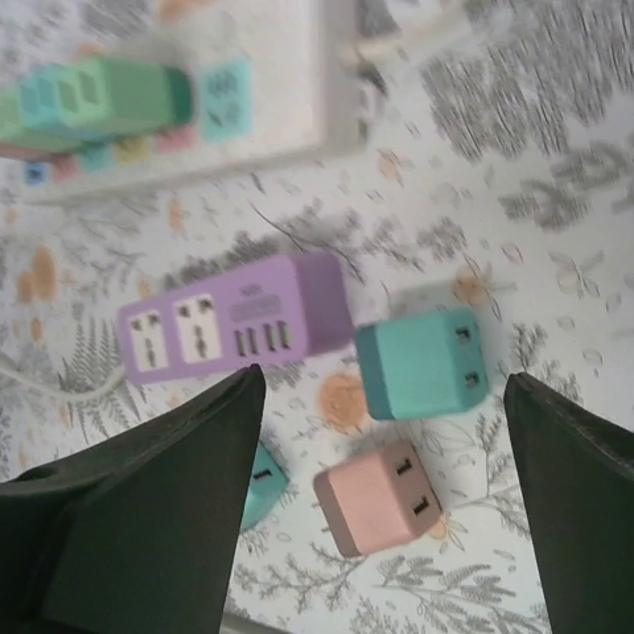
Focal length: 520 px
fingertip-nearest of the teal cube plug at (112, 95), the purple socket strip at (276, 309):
purple socket strip
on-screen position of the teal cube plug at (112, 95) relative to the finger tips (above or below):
above
